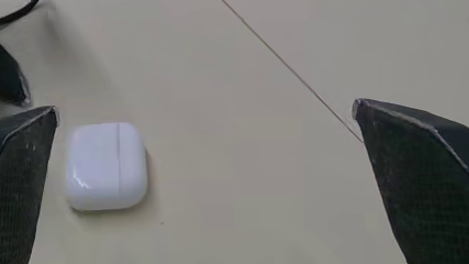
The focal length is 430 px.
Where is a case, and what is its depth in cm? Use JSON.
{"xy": [105, 166], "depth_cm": 21.9}
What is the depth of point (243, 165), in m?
0.236
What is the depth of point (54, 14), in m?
0.345
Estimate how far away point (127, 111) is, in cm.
26.4
